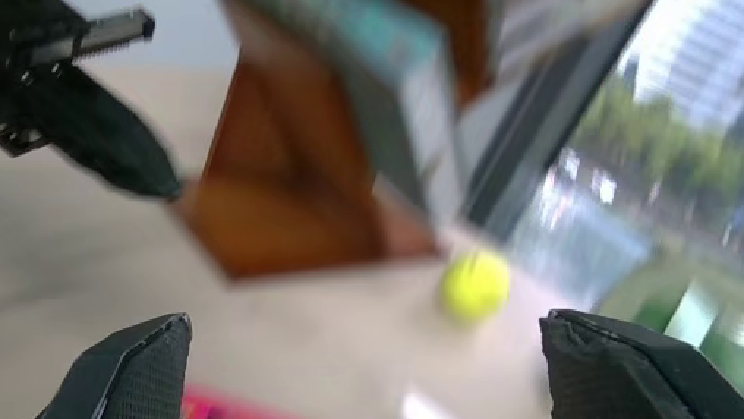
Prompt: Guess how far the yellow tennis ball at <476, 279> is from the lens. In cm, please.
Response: Maybe 48.6 centimetres.

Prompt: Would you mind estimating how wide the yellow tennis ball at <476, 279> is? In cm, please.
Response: I'd estimate 5.6 centimetres.

